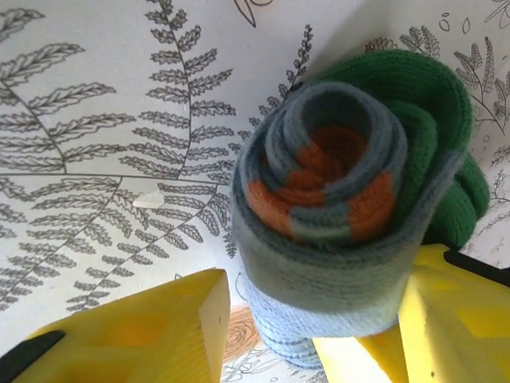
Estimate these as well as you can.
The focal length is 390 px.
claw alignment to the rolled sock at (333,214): 0.4 centimetres to the right; 2.6 centimetres up
